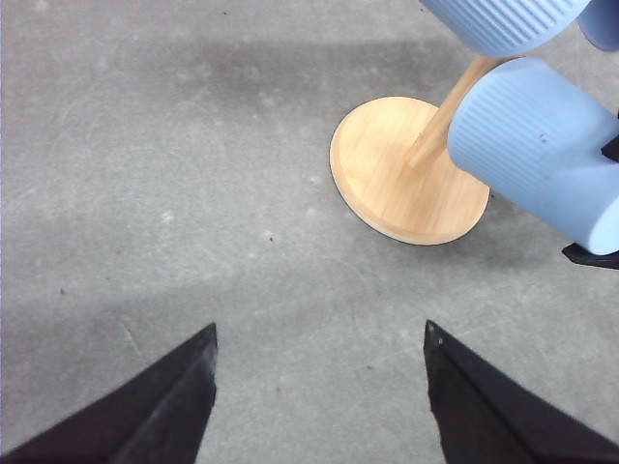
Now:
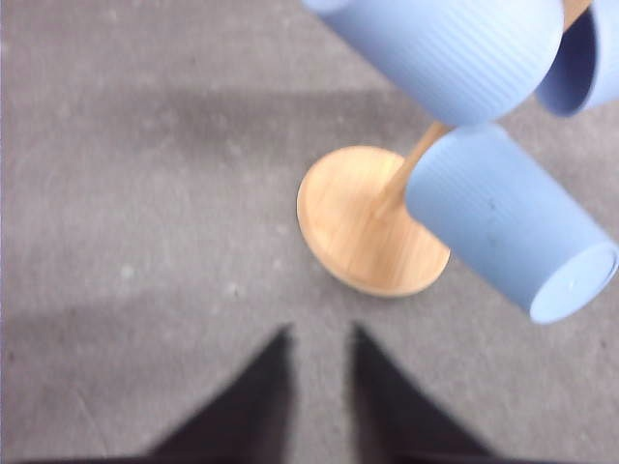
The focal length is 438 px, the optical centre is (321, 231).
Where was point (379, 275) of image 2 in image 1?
[413, 222]
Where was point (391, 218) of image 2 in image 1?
[426, 166]
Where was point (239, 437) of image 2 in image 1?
on the gripper
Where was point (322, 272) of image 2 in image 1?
[355, 219]
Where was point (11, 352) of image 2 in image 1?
[62, 288]
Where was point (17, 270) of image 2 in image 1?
[65, 213]
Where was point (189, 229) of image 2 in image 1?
[224, 177]
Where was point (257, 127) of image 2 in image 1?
[289, 78]
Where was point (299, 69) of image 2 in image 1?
[330, 19]
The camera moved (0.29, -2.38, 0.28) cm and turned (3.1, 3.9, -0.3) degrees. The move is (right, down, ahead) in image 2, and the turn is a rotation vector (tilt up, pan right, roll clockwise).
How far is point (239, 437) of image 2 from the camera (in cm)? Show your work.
Same point in image 1: it moves with the camera, so can't triangulate
Depth: about 7.4 cm
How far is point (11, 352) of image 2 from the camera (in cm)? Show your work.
Same point in image 1: (62, 288)
Lens distortion: small
With the camera's turn undone = (62, 288) rotated by (-3.1, -3.9, 0.3) degrees = (17, 314)
Parallax in y = 314 - 352 = -38 px
Pixels from centre = 314 - 231 = 83 px
Depth = (focal length * move down - pixels from centre * move ahead) / parallax = (438 * (-2.38) - 83 * 0.28) / (-38) = (-1042.44 - 23.24) / (-38) = -1065.68 / (-38) = 28.0 cm
